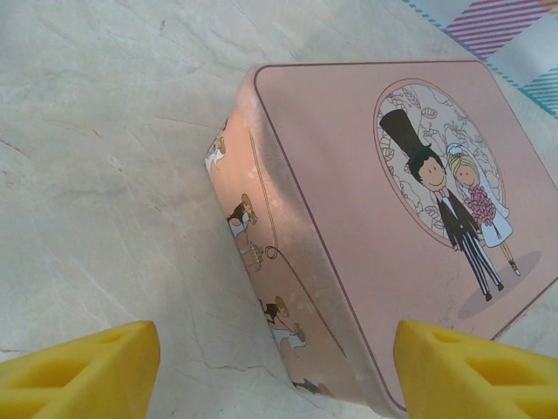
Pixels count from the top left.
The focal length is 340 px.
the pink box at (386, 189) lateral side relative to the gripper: right
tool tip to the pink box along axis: 4 inches
